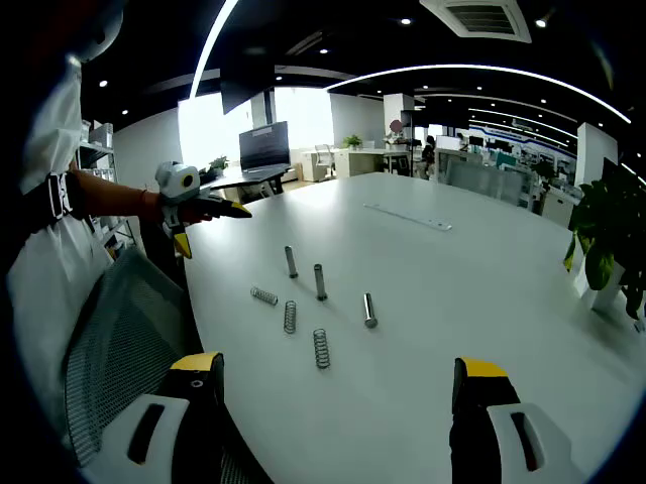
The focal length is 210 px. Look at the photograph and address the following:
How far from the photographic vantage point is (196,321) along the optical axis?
28.5 centimetres

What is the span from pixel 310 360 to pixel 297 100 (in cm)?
531.3

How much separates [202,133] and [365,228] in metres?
4.263

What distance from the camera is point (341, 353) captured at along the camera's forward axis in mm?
237

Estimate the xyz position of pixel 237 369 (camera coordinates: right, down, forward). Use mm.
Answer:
(-115, 136, 217)

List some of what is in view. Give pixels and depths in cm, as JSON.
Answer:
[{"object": "springs", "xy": [321, 348], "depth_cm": 24.2}]

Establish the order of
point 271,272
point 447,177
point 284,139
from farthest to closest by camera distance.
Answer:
point 447,177
point 284,139
point 271,272

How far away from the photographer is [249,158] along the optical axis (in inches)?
40.15

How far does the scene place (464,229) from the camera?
0.509 meters

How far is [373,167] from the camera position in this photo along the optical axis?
13.293ft

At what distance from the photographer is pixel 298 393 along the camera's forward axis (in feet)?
0.631

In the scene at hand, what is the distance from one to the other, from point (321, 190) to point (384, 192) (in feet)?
0.904

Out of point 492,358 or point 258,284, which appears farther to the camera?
point 258,284

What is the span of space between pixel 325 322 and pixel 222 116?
15.026ft

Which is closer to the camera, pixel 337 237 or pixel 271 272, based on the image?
pixel 271 272

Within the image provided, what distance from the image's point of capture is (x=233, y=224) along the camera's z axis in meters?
0.642

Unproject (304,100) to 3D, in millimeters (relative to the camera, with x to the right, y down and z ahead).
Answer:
(-658, -3690, 3997)

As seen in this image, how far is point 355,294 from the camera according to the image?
1.068 feet
